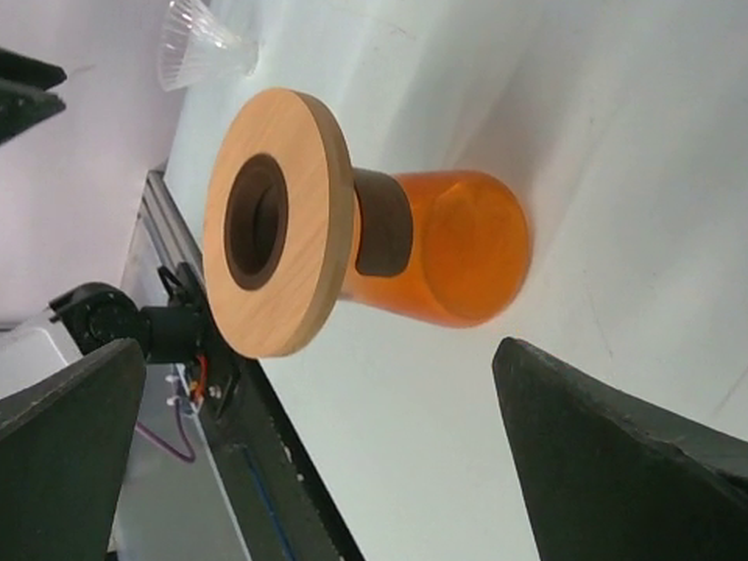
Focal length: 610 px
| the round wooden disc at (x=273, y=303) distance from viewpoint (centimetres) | 25.8 |
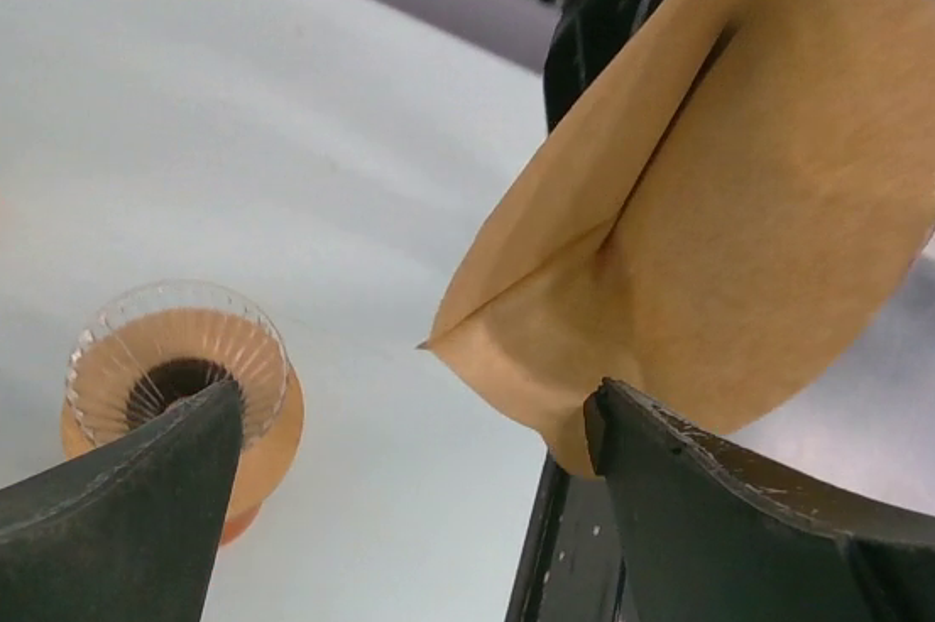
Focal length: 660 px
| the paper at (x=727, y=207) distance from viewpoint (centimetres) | 15.1 |
